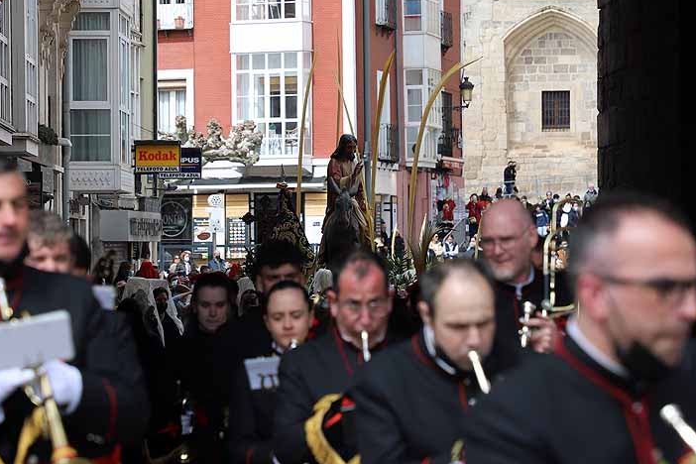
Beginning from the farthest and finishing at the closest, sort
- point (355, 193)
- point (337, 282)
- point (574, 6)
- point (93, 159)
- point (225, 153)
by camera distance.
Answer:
point (574, 6) > point (225, 153) > point (93, 159) > point (355, 193) > point (337, 282)

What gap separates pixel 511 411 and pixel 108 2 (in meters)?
33.2

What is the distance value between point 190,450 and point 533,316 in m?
3.23

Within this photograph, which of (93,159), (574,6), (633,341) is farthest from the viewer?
(574,6)

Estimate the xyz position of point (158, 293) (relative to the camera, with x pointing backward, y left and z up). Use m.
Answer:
(-14.48, 1.44, -0.47)

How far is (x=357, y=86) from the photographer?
4805 cm

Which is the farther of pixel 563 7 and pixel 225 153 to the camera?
pixel 563 7

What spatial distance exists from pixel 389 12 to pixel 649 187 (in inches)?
1497

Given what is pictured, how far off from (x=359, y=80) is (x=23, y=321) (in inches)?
1730

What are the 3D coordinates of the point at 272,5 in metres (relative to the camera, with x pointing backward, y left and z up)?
(-48.11, 1.91, 5.71)

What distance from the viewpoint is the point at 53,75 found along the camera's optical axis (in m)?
31.5

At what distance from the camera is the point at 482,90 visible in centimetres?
7218

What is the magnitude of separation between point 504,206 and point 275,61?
134 feet

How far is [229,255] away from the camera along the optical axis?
39012 millimetres

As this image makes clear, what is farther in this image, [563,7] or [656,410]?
[563,7]

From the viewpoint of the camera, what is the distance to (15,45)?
81.3 ft

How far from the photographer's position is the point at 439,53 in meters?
53.4

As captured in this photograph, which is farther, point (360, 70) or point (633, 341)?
point (360, 70)

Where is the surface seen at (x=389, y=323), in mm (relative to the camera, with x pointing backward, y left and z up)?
(-7823, -167, -373)

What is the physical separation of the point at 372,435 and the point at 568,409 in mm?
1895

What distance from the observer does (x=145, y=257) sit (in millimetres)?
37758

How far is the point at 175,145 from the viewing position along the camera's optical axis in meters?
30.7

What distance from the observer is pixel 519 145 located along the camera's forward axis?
73094 millimetres
